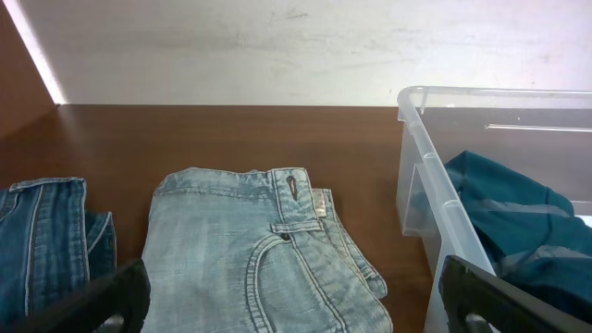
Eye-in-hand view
[request] Forward gap along the gripper's axis between gripper tips and the container @ (524, 128)? Give it in inches. No need to be exact.
[reply] 9 inches
[request] How far left or right of the fingertips is the dark garment @ (535, 239)? Give it in inches. No need to be exact.
[reply] 7 inches right
[request] In this wrist-cam shot, is the container @ (524, 128) right of the fingers?
[reply] Yes
[request] By how much should the gripper move forward to bring its tips level with the dark garment @ (535, 239)? Give it in inches. No need to be exact.
[reply] 4 inches
